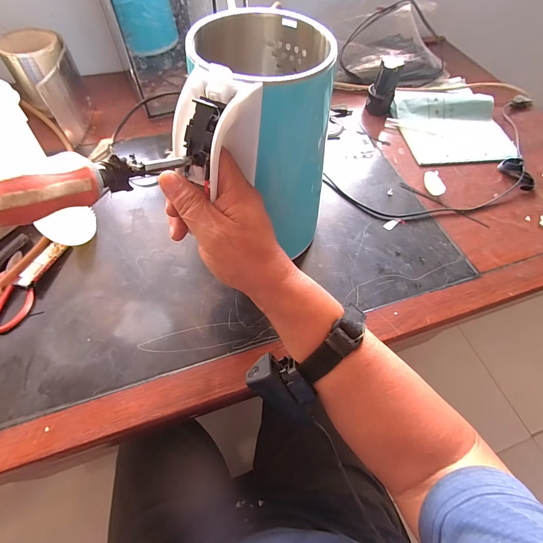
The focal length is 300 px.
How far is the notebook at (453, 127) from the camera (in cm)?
54.9
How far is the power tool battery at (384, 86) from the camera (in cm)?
54.9
